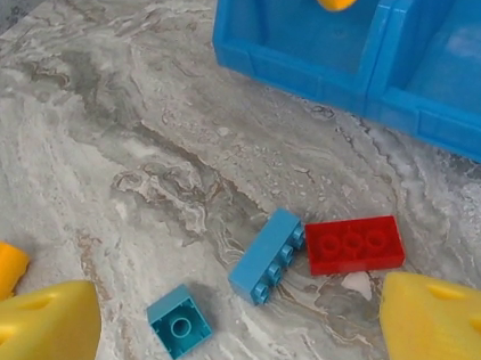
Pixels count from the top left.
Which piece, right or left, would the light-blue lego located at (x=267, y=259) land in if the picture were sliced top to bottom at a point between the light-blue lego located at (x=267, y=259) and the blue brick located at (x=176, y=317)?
Right.
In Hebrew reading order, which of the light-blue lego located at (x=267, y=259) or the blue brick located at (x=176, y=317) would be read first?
The light-blue lego.
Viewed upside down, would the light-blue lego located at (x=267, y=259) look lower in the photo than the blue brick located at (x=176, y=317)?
Yes.
